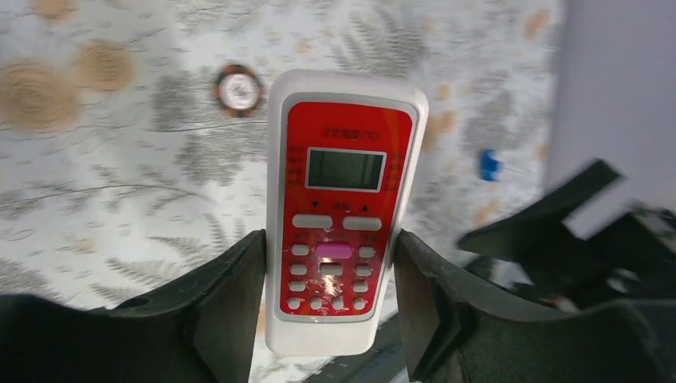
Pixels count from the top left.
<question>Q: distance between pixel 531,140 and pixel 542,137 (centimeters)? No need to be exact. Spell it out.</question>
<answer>five centimetres</answer>
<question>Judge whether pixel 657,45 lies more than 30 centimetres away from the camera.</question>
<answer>yes</answer>
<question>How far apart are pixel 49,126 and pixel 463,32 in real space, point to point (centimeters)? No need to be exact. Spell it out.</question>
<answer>forty-three centimetres</answer>
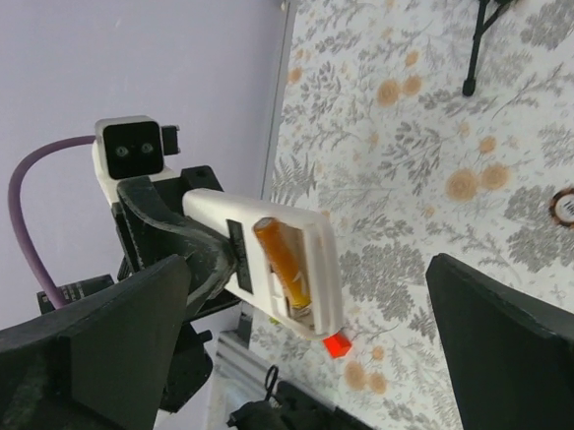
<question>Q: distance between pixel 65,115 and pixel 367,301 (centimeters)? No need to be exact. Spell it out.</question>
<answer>fifty-three centimetres</answer>
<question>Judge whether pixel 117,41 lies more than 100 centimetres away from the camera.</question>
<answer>no</answer>
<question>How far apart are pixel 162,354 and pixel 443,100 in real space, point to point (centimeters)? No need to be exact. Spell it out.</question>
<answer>fifty centimetres</answer>
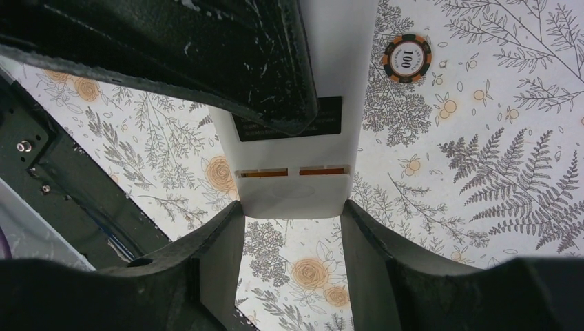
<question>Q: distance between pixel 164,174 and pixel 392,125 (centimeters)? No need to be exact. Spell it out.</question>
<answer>twenty-five centimetres</answer>
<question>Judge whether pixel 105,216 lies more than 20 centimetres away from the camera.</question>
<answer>yes</answer>
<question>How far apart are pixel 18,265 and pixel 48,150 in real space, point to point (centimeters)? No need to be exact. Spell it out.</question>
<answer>forty-one centimetres</answer>
